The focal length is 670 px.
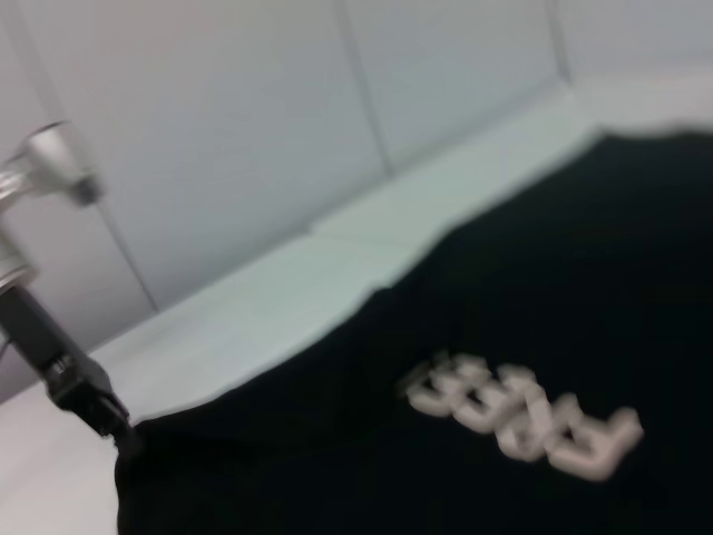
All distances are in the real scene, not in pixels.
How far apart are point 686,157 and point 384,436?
0.442 m

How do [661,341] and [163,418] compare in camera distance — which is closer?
[661,341]

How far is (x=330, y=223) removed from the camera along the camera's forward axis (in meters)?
0.920

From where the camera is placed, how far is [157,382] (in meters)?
0.648

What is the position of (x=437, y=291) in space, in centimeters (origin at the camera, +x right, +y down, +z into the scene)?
(6.4, 2.0, 58.9)

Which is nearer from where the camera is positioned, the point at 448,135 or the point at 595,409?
the point at 595,409

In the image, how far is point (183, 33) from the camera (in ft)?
2.787

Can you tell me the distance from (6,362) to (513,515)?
683 millimetres

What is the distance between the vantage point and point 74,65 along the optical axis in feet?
2.588

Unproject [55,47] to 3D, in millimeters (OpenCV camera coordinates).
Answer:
(-351, -252, 775)

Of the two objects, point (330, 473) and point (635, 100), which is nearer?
point (330, 473)

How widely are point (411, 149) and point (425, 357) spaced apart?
63.0cm

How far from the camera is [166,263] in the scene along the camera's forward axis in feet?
2.906

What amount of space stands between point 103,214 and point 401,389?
52.6cm

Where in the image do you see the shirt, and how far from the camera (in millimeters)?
(501, 336), 483 millimeters

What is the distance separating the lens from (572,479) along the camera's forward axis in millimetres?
336

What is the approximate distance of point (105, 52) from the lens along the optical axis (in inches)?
31.67

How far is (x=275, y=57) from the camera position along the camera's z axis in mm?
921

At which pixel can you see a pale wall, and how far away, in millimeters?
[223, 110], 894 millimeters
